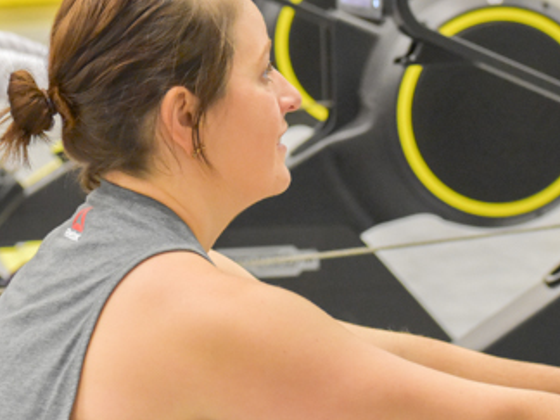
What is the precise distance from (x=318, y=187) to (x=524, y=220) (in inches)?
24.7

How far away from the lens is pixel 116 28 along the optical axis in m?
2.44

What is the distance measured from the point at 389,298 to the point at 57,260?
4.02 metres

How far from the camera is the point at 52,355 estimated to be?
234 centimetres

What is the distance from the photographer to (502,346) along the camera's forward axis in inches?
196

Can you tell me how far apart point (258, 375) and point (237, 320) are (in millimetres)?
57

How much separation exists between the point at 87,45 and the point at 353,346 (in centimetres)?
44

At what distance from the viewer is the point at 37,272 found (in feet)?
8.19

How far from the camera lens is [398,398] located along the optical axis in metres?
2.26

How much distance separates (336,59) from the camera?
7.73 meters

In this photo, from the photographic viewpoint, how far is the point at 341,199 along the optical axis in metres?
7.61

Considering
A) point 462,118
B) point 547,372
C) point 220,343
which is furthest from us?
point 462,118

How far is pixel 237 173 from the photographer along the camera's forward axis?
8.38 ft

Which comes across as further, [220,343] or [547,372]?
[547,372]

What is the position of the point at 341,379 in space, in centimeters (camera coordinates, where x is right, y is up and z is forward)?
(5, -15, 224)

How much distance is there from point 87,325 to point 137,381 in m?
0.09

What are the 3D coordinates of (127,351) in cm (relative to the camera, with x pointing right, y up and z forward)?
(-14, -13, 224)

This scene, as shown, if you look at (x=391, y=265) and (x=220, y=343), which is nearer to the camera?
(x=220, y=343)

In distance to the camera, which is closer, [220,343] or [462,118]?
[220,343]

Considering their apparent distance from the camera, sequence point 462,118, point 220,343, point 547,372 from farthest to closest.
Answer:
point 462,118 > point 547,372 > point 220,343

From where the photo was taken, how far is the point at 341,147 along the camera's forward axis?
756cm

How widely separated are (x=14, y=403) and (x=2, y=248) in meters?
5.61

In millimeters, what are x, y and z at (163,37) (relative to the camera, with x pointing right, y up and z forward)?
(-112, 166, 2417)
